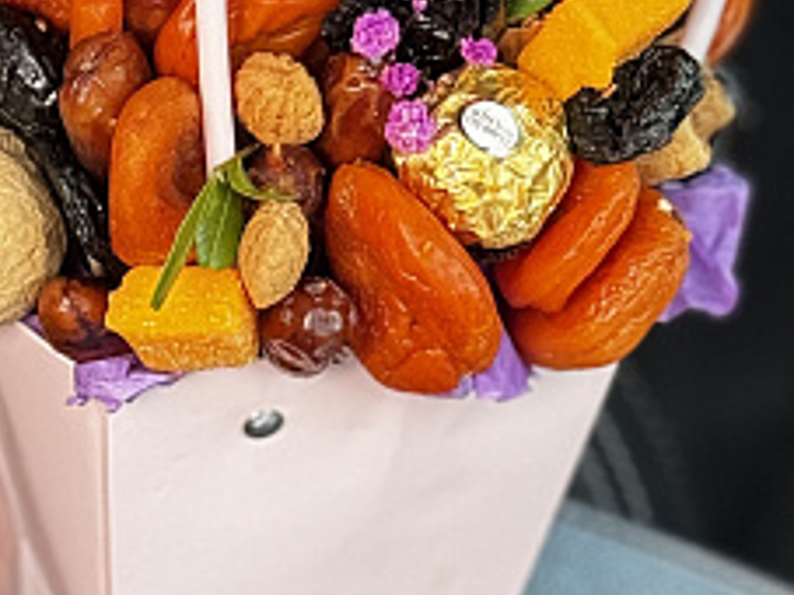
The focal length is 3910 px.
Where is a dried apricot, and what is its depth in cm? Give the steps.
Position in the image: (407, 285)
Endpoints: (348, 166), (456, 383)
Span in the image = sqrt((456 - 348)^2 + (383 - 166)^2) = 242 px
Actual span ≈ 4.2 cm
Distance = focal length * actual span / span in the image = 3910 * 4.2 / 242 = 67.9 cm
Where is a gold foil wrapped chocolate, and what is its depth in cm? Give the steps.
Position in the image: (491, 155)
Endpoints: (480, 243), (501, 68)
Span in the image = sqrt((501 - 480)^2 + (243 - 68)^2) = 176 px
Actual span ≈ 3.0 cm
Distance = focal length * actual span / span in the image = 3910 * 3.0 / 176 = 66.6 cm
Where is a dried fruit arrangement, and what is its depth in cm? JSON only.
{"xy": [351, 1], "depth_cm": 67.6}
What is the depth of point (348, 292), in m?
0.678
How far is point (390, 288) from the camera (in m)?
0.670
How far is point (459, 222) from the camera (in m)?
0.668
